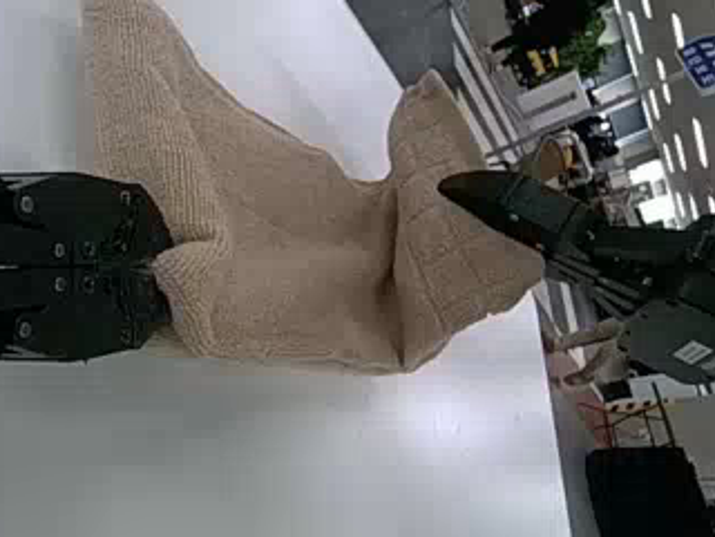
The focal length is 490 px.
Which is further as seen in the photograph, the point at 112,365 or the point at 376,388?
the point at 376,388

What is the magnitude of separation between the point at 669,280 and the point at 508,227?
8.4 cm

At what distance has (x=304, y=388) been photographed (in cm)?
30.5

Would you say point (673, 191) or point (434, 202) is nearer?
point (434, 202)

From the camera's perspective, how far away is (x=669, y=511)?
12.638 feet

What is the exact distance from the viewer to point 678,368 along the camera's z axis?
26.9 cm

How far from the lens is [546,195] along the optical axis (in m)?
0.277

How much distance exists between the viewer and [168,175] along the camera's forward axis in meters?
0.219

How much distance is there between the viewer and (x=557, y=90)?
729.9 cm

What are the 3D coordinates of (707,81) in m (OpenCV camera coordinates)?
(1.929, -1.033, 2.738)

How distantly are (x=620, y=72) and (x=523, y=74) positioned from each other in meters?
2.755

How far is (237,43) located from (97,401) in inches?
10.93

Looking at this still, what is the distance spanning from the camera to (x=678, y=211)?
872.2 cm

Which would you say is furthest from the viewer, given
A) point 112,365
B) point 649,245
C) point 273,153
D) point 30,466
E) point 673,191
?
point 673,191

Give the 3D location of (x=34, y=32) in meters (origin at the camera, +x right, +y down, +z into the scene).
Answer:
(-0.152, -0.111, 0.218)

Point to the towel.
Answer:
[287, 245]

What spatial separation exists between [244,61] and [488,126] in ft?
18.220

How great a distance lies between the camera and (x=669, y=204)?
879.7cm
